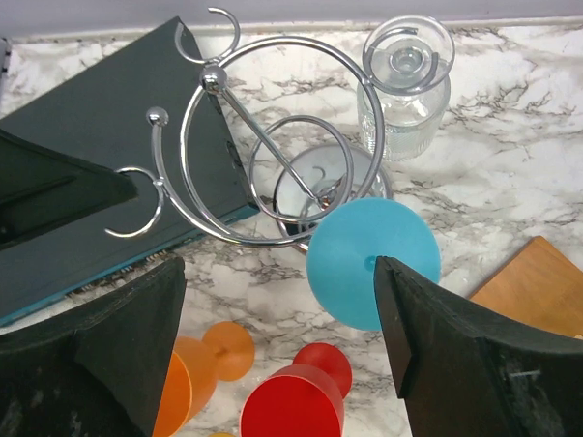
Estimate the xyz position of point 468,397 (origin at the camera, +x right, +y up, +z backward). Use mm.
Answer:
(34, -34, -71)

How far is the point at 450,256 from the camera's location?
1.431 feet

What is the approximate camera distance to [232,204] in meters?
0.464

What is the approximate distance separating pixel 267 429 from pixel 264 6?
49.5 cm

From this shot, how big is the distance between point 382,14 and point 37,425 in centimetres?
53.8

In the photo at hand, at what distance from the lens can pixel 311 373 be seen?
324 mm

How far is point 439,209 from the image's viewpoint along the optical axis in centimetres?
44.5

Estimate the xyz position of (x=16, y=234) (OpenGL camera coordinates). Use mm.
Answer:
(-153, -9, -210)

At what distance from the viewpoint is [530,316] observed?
39.2 cm

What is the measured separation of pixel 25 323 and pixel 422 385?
2.127ft

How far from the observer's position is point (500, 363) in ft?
0.196

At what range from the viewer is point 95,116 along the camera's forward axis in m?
0.529

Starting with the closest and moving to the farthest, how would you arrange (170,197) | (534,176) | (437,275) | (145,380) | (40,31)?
(145,380) < (437,275) < (170,197) < (534,176) < (40,31)

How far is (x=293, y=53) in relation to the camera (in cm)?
51.6

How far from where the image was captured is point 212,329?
49.5 cm

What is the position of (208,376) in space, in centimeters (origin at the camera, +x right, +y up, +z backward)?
(-8.0, -15.1, -36.3)

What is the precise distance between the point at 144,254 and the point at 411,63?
15.38 inches

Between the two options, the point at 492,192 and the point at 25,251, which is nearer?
the point at 492,192

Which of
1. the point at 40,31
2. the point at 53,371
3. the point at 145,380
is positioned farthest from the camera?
the point at 40,31

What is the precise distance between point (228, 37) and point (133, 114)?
6.90 inches

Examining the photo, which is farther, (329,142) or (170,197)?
(329,142)

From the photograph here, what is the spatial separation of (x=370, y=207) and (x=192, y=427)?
0.425 meters

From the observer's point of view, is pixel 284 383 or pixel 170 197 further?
pixel 284 383
